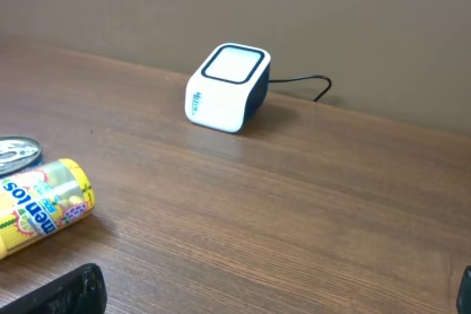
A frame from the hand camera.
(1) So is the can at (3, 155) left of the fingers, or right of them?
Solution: left
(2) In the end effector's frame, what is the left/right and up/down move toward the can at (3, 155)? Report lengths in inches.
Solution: 10.8 inches left, 3.3 inches down
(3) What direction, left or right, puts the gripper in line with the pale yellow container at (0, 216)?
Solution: left
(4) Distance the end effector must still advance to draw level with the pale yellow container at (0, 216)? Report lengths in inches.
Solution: 5.9 inches
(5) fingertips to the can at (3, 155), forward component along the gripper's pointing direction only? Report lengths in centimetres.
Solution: 24.6 centimetres
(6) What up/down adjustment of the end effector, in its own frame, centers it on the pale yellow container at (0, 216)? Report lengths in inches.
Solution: 3.4 inches down
